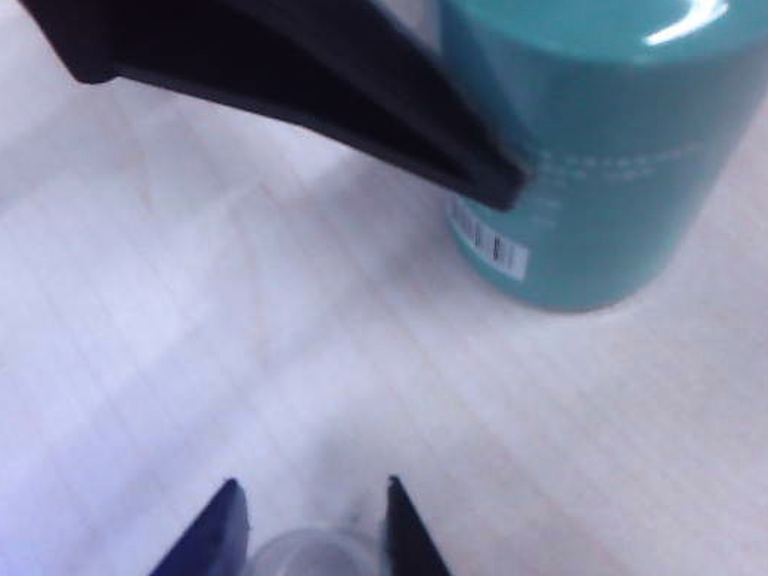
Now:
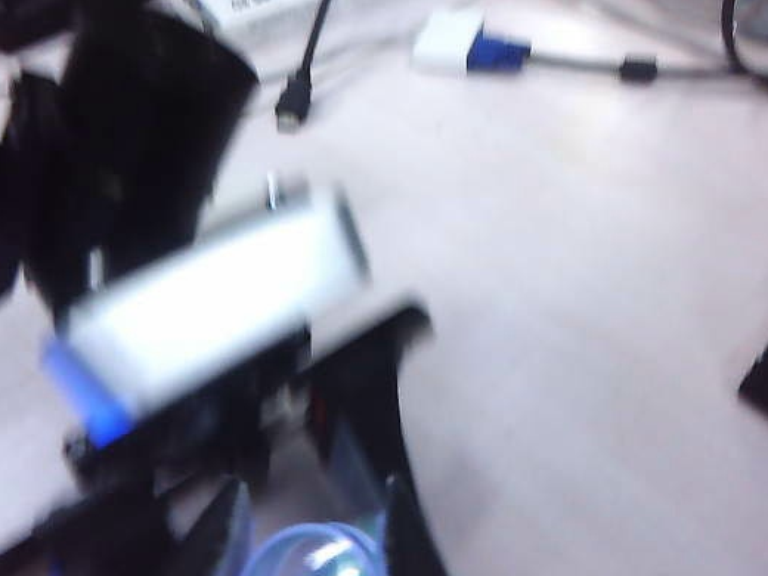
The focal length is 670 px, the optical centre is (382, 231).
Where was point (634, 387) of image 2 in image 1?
out of view
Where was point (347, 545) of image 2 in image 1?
moved
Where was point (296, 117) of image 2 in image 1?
out of view
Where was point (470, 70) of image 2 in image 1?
out of view
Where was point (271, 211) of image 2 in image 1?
moved
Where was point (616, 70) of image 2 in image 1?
out of view
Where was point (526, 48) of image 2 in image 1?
out of view
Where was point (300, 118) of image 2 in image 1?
out of view
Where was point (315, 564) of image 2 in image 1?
moved
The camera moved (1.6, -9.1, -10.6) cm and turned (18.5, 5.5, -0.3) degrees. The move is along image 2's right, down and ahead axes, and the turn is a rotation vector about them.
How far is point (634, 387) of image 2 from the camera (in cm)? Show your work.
Same point in image 1: out of view, so can't triangulate
Depth by eye ≈ 29.5 cm
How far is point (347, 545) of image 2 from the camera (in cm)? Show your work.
Same point in image 1: it moved, so can't triangulate
Depth by eye ≈ 11.3 cm
